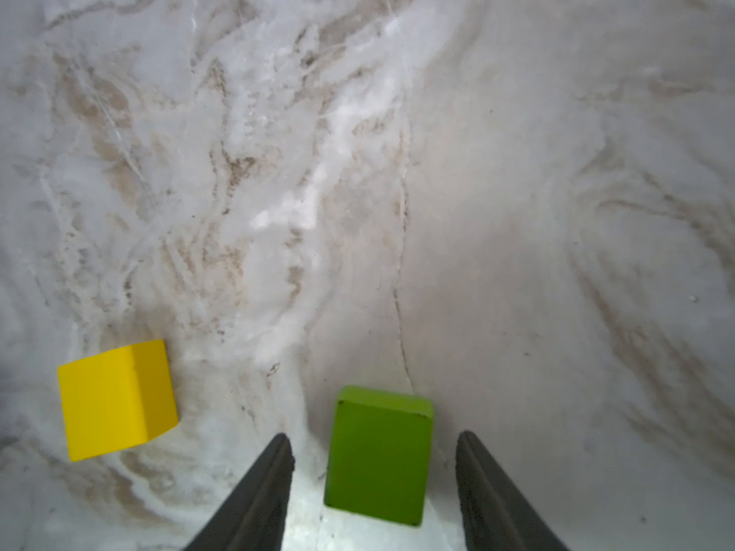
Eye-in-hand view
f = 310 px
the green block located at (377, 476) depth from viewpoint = 9 cm.
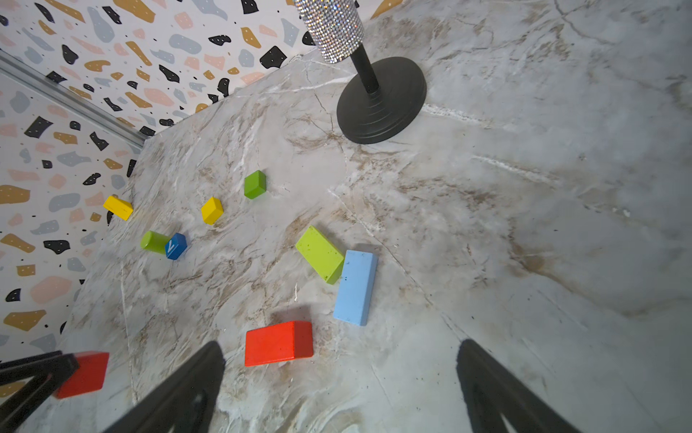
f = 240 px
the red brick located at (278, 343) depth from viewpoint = 22 cm.
